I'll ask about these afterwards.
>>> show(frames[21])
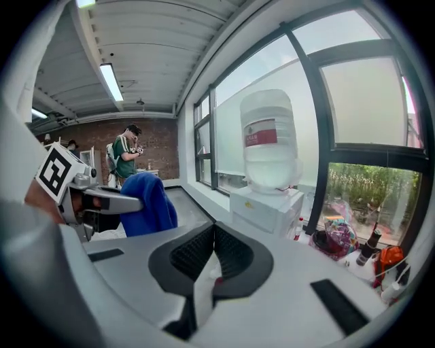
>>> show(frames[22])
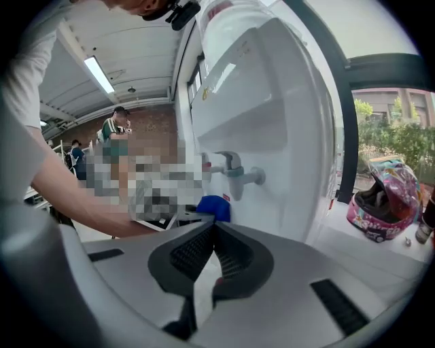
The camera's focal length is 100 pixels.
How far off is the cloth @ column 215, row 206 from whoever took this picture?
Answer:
Roughly 26.3 cm from the viewpoint.
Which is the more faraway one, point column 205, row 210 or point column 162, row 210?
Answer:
Point column 205, row 210 is further away.
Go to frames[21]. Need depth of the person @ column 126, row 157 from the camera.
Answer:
It's 117.6 cm away.
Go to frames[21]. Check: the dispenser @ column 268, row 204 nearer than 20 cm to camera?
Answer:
No.
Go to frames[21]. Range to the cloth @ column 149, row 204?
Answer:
It's 15.2 cm away.
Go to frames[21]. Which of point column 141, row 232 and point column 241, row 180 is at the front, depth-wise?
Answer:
Point column 141, row 232, it seems.
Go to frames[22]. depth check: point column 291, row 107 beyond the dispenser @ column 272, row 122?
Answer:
No.
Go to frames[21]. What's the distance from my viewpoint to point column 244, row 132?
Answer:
Its depth is about 47.2 cm.
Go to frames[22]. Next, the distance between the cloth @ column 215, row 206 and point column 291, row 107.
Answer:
Somewhere around 25.0 cm.
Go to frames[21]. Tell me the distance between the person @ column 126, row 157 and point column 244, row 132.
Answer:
156.4 cm or so.
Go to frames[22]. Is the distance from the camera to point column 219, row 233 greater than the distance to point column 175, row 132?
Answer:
No.
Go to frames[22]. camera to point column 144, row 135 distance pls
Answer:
Point column 144, row 135 sits about 282.1 cm away.
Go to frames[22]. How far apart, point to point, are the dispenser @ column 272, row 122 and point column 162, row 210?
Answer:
The distance is about 19.3 cm.
